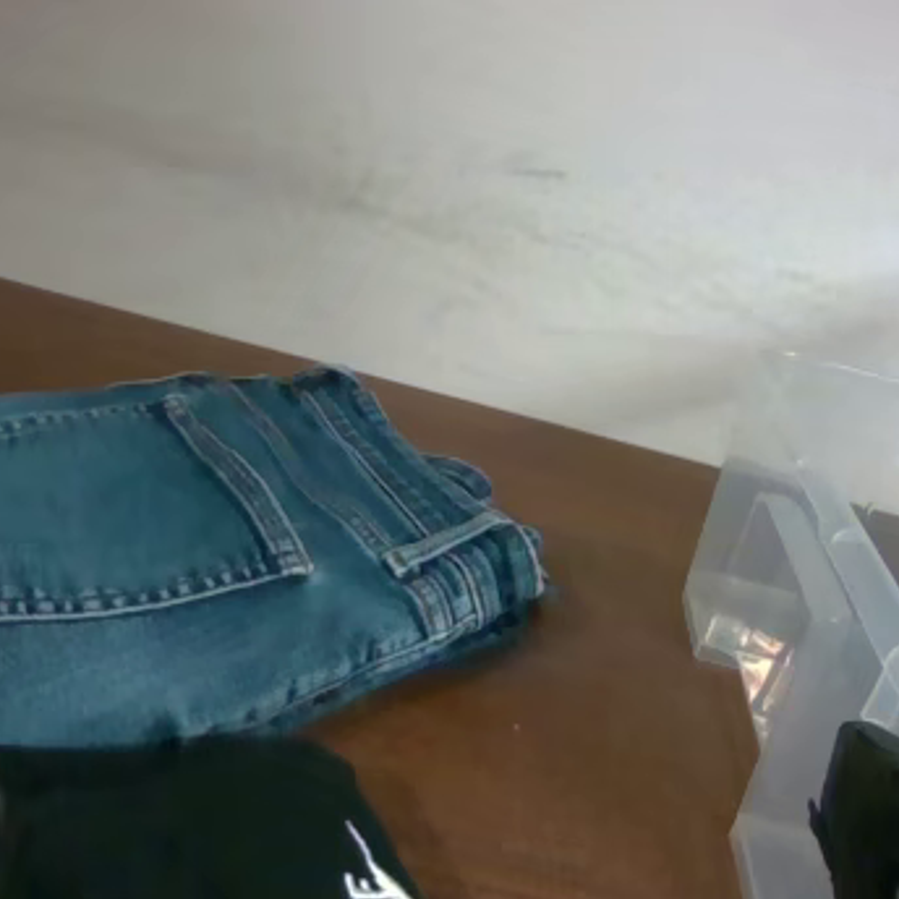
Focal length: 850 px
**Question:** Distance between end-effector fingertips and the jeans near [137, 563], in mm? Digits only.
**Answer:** 239

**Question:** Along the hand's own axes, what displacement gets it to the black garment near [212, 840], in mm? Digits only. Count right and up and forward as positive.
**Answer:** [-60, -131, 102]

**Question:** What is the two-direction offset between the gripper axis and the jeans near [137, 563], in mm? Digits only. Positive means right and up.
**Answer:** [-104, -94]

